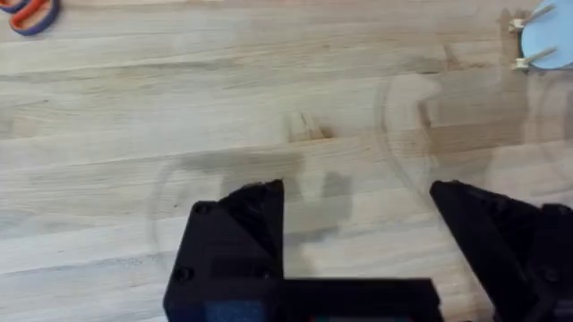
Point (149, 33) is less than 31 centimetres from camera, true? No
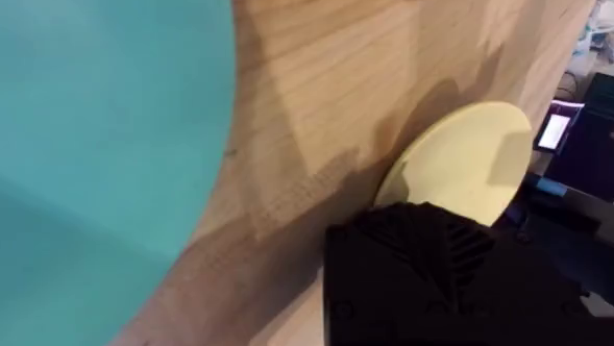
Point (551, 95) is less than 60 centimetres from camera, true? No
